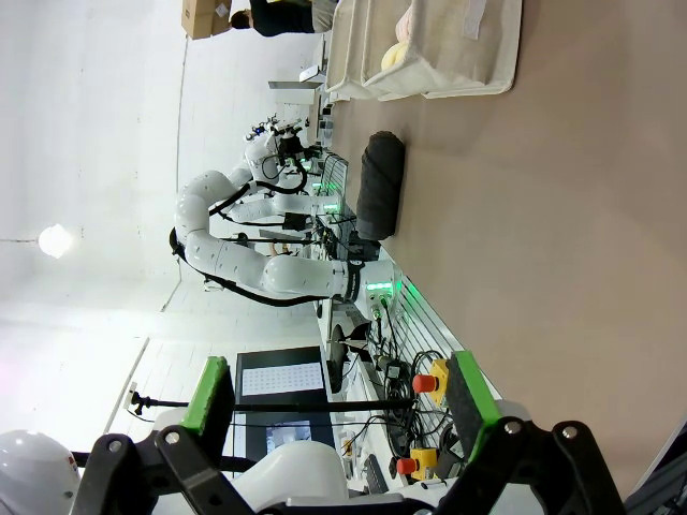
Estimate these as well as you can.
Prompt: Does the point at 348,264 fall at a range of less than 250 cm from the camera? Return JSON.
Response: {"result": true}

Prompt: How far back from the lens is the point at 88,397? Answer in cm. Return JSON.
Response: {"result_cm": 287.9}

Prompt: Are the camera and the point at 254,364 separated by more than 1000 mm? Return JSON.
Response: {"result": true}

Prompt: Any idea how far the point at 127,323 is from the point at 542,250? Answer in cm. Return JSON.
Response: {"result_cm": 466.3}

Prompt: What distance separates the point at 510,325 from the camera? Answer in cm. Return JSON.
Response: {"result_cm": 38.6}

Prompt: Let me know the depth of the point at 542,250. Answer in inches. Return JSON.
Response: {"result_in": 13.4}

